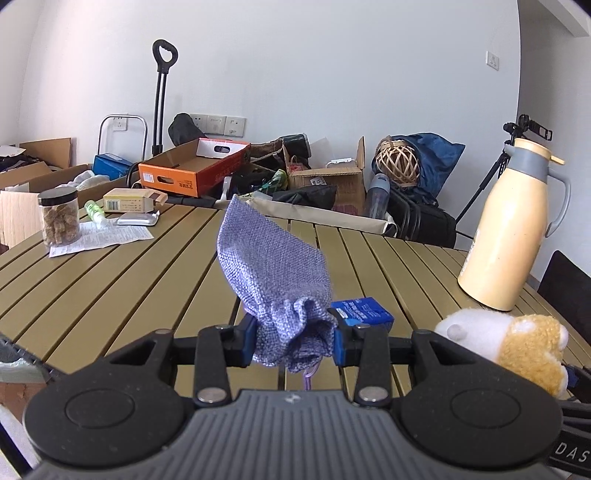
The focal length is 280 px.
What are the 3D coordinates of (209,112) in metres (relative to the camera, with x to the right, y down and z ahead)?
(-0.376, -0.593, 1.079)

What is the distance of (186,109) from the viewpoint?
106.5 cm

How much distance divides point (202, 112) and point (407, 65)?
0.956 metres

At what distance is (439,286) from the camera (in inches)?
18.51

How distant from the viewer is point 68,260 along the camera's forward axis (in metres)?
0.340

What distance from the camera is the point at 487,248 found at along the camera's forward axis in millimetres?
410

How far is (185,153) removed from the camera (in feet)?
3.005

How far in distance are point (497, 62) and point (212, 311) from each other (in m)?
1.724

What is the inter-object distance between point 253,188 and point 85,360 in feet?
2.156

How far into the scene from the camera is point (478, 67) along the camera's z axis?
0.951 m

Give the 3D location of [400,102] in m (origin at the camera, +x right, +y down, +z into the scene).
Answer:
(0.478, -0.651, 1.057)

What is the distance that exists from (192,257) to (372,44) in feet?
3.863

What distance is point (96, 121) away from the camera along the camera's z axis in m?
1.038

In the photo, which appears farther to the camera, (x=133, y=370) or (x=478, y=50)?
(x=478, y=50)

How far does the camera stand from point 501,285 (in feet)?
1.280

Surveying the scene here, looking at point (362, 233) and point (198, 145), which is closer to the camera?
point (362, 233)

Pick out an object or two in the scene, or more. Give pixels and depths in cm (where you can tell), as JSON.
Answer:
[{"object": "rattan ball", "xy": [398, 164], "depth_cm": 101.8}, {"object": "orange box", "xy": [194, 170]}, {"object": "blue carton", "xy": [364, 312], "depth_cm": 31.7}, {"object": "purple woven drawstring pouch", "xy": [271, 266], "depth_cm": 18.0}, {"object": "slatted olive table", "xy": [110, 280], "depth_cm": 32.5}, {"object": "tripod", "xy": [488, 177], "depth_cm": 96.7}]

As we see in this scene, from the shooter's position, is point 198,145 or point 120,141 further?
point 120,141
